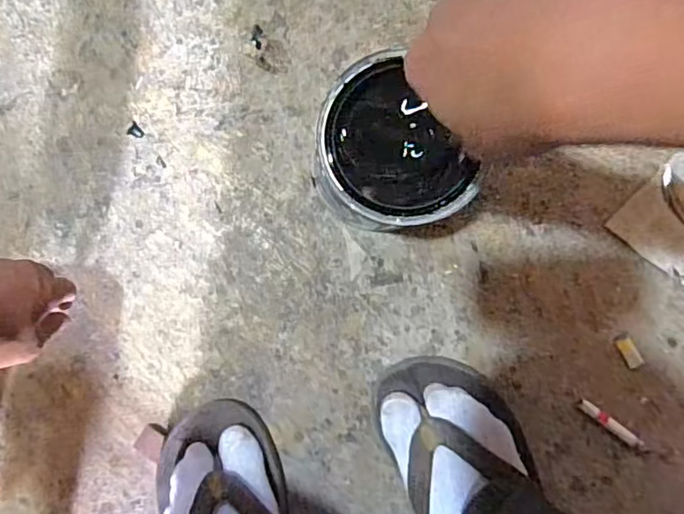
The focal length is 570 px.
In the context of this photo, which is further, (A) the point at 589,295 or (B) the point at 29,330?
(A) the point at 589,295

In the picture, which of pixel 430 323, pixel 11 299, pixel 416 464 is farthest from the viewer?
pixel 430 323

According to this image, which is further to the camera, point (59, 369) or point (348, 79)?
point (59, 369)

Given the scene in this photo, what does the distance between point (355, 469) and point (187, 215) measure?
0.256m

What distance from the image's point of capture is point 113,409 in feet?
1.547

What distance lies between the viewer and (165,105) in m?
0.474

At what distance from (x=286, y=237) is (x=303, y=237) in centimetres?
1.5

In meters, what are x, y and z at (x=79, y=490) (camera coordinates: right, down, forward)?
(-0.229, 0.201, 0.470)

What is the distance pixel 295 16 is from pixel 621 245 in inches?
12.95

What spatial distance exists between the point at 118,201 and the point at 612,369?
1.418ft

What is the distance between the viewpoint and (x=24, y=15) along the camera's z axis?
0.467m

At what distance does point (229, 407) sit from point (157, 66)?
29.8 centimetres

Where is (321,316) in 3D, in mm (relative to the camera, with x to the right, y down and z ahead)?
(-21, 50, 483)

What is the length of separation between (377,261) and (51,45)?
1.136 ft

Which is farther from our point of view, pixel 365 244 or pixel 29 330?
pixel 365 244

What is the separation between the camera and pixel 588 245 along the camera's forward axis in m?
0.498

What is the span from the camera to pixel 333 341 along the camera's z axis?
48.4cm

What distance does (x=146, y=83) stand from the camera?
473 millimetres

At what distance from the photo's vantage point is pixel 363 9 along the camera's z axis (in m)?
0.486

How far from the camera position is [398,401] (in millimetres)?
461

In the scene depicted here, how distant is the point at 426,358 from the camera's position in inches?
19.20

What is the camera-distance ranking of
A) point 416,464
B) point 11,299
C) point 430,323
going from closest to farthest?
1. point 11,299
2. point 416,464
3. point 430,323

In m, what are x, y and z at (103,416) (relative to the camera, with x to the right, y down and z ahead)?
(-0.208, 0.138, 0.471)
